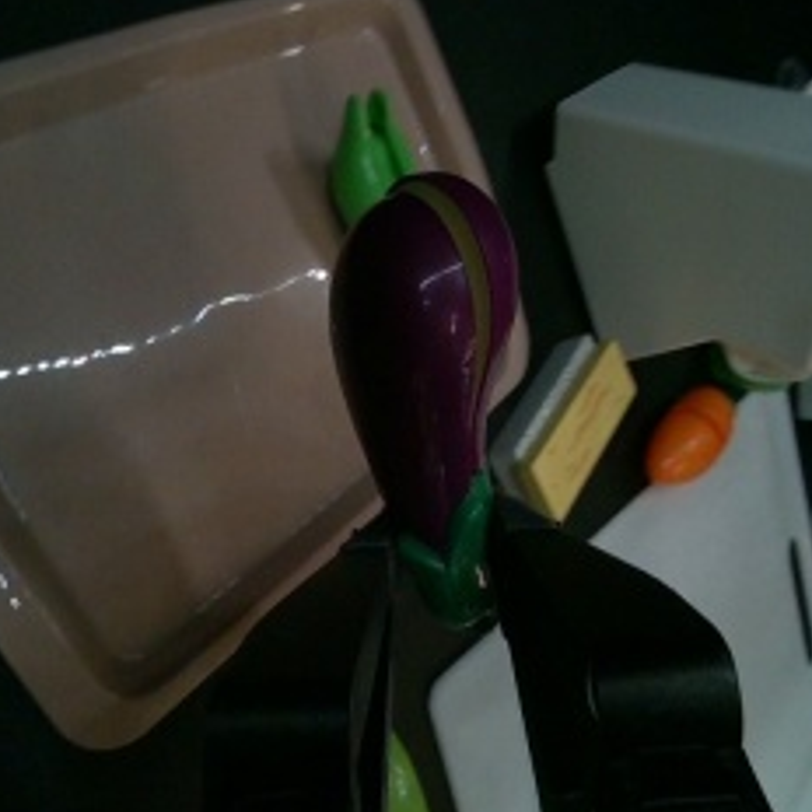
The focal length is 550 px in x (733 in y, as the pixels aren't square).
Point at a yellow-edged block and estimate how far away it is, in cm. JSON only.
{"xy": [568, 428], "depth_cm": 24.4}
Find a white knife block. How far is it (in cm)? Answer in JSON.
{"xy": [701, 211], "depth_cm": 23.5}
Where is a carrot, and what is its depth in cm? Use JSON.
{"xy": [694, 432], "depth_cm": 30.8}
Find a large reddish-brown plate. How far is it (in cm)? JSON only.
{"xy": [141, 369], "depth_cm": 18.0}
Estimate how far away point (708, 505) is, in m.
0.35
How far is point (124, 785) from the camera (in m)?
0.17
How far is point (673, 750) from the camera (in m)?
0.07
